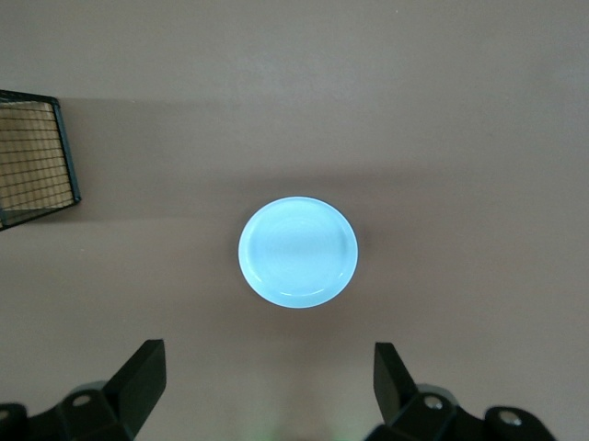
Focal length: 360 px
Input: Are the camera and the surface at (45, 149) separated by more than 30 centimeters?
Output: yep
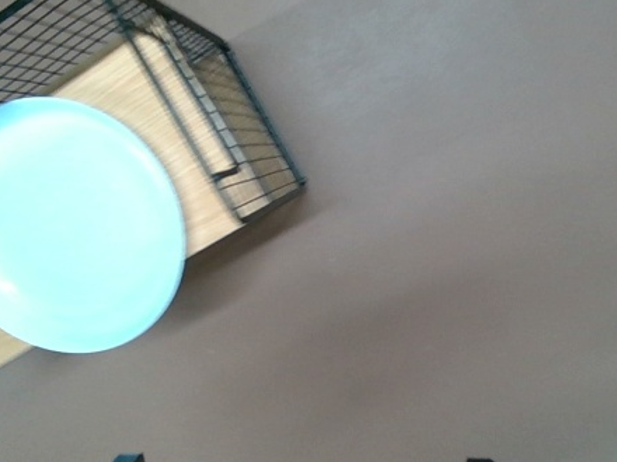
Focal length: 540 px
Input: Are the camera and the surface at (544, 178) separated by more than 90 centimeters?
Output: nope
